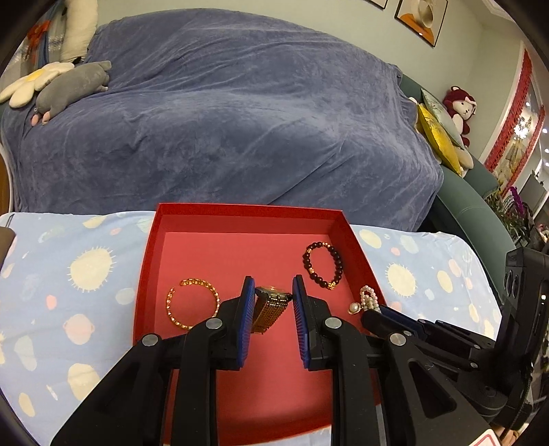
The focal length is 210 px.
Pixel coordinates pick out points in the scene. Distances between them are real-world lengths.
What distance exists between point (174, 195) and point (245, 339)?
67.7 centimetres

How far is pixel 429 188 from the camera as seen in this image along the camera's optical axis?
0.88 m

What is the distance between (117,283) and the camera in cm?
18.4

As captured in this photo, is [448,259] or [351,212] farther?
[351,212]

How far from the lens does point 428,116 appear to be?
0.97 metres

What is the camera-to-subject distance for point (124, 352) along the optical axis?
14.0 centimetres

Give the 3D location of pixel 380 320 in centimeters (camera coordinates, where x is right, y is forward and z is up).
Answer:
(8.4, 14.6, -7.2)

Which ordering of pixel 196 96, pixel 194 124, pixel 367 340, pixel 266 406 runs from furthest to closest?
pixel 196 96 → pixel 194 124 → pixel 266 406 → pixel 367 340

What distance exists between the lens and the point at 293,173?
69.3 cm

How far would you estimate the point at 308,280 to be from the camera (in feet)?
0.84

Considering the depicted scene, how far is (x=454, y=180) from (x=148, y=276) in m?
1.39

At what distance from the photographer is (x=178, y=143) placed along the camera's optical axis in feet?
1.84

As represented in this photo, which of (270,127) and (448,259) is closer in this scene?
(448,259)

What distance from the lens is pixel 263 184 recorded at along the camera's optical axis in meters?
0.69

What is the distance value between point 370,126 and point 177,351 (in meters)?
1.07

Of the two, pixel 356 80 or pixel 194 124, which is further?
pixel 356 80

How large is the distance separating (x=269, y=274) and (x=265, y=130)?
1.687ft

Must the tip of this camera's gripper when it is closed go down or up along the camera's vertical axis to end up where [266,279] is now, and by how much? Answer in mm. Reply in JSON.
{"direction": "down", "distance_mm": 22}

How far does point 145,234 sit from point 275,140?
0.51 m

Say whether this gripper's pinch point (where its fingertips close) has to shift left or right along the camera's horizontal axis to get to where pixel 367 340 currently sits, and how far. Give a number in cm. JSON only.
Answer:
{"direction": "right", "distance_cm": 3.5}

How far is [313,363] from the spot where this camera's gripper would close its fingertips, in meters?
0.07

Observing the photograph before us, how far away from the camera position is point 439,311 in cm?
26.5

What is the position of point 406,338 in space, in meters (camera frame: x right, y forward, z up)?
(0.050, 0.063, -0.042)

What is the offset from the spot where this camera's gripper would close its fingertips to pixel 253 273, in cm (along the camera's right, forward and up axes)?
(-2.6, 11.3, -1.5)

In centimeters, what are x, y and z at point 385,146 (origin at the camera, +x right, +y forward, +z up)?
(47.1, 77.4, 36.0)

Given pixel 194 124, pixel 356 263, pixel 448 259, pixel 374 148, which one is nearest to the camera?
pixel 356 263

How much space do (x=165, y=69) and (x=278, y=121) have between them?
657 millimetres
